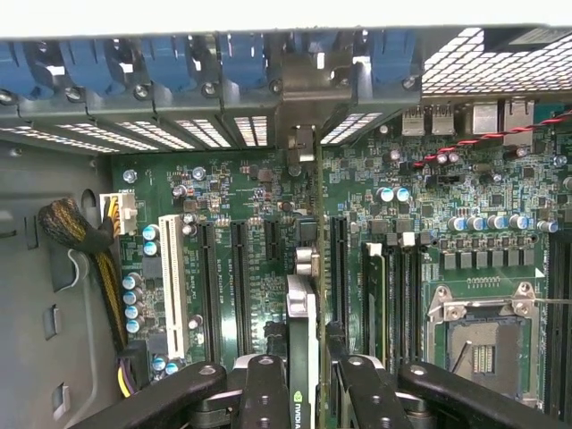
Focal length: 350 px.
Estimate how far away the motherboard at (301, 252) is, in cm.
22.6
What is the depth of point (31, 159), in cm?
15.0
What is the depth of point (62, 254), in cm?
16.6
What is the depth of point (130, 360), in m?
0.203
